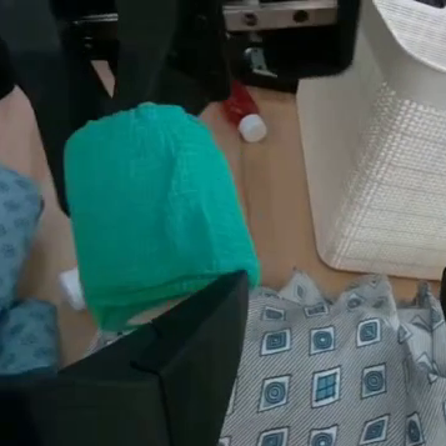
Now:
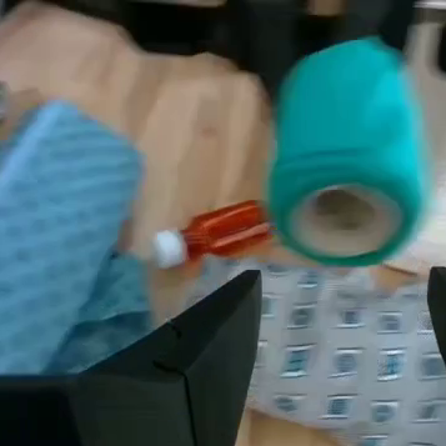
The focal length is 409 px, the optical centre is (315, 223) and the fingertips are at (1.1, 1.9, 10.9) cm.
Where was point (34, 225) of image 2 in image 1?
out of view
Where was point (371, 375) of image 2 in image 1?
[304, 402]
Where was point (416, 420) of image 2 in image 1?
[360, 443]
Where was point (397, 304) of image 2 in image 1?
[330, 317]
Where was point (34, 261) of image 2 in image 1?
out of view
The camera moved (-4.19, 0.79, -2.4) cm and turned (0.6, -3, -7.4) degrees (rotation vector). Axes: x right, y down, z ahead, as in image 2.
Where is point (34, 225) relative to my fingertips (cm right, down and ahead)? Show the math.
Match in image 1: out of view, so can't triangulate
Depth by eye ≈ 24.2 cm
Right of the camera ≈ -16.9 cm
Down from the camera ≈ 0.1 cm
From the fingertips = (right, down, depth) - fingertips = (-16.9, 0.1, 24.2) - (1.1, 1.9, 10.9) = (-18.0, -1.8, 13.3) cm
Between the fingers? no
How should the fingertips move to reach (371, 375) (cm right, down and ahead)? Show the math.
Match in image 1: (304, 402)
Lens distortion: small
With the camera's turn undone = (304, 402) rotated by (-0.6, 3, 7.4) degrees = (302, 405)
Disparity in x = 302 - 371 = -69 px
Pixels from centre = 302 - 315 = -13 px
Depth = (focal length × move right - pixels from centre × move ahead) / disparity = (409 × (-4.19) - (-13) × (-2.4)) / (-69) = (-1713.71 - 31.2) / (-69) = -1744.91 / (-69) = 25.3 cm
Right of the camera = (x - centre x) × depth / focal length = (371 - 315) × 25.3 / 409 = 3.5 cm
Down from the camera = (y - centre y) × depth / focal length = (375 - 223) × 25.3 / 409 = 9.4 cm
From the fingertips = (right, down, depth) - fingertips = (3.5, 9.4, 25.3) - (1.1, 1.9, 10.9) = (2.4, 7.5, 14.4) cm
Between the fingers? no
